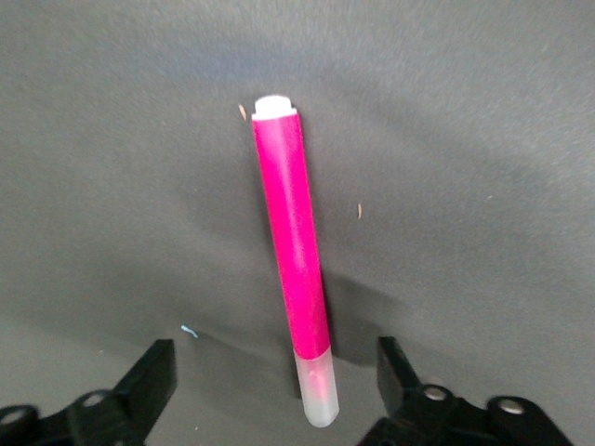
Question: For the point at (123, 356) and the point at (266, 56), whose distance to the camera is larger? Answer in a sentence.
Answer: Of the point at (123, 356) and the point at (266, 56), the one farther from the camera is the point at (123, 356).

Question: Find the distance between the pink marker @ (295, 251) and the camera. Answer in a sentence.
Answer: The pink marker @ (295, 251) sits 12.8 centimeters from the camera.

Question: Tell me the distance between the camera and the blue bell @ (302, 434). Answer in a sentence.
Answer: I can't see the blue bell here.

